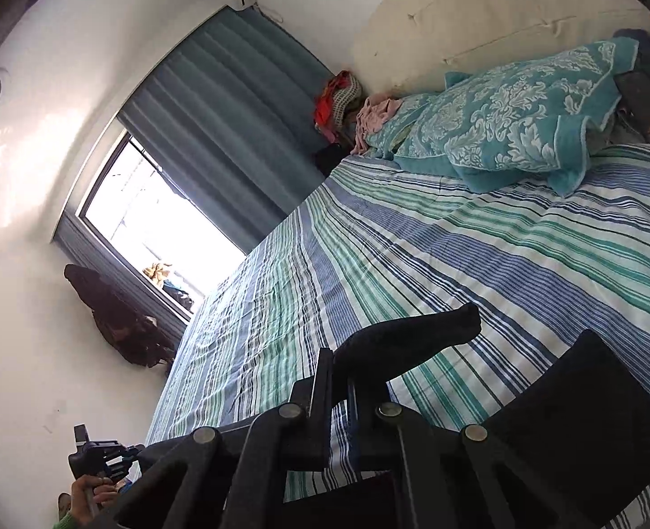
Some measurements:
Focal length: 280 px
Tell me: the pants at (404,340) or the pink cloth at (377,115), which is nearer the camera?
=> the pants
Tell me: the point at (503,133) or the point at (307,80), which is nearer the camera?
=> the point at (503,133)
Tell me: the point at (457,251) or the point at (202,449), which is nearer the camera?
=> the point at (202,449)
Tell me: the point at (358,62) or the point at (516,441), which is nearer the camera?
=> the point at (516,441)
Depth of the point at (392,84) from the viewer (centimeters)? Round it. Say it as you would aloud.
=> one hundred seven centimetres
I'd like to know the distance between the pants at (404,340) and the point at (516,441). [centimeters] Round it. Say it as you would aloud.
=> thirteen centimetres
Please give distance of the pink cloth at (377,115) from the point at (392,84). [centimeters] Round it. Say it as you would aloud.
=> twenty centimetres
